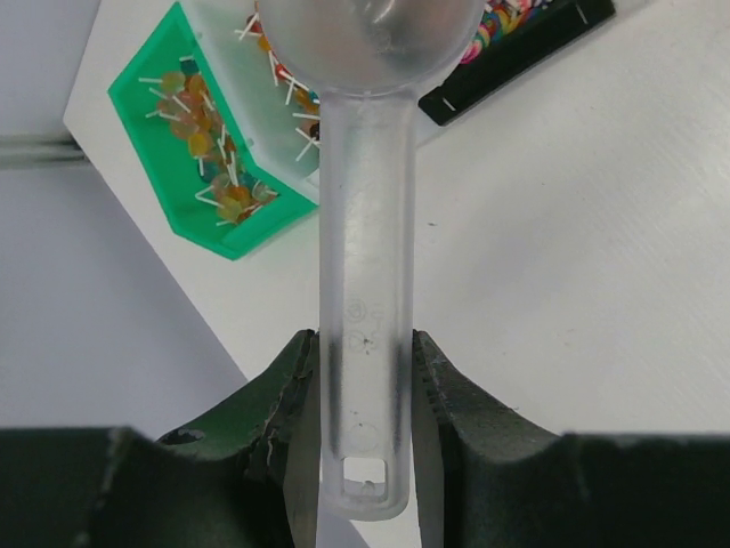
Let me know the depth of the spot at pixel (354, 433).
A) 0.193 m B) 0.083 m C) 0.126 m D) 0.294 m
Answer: C
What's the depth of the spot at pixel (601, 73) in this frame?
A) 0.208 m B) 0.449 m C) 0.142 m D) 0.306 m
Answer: D
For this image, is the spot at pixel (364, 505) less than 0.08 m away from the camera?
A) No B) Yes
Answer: A
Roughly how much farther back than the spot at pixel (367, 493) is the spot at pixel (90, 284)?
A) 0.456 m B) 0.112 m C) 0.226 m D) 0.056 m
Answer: A
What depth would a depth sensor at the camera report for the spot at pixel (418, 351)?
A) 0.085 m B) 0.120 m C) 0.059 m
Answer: B
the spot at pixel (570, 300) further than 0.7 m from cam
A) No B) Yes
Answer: A
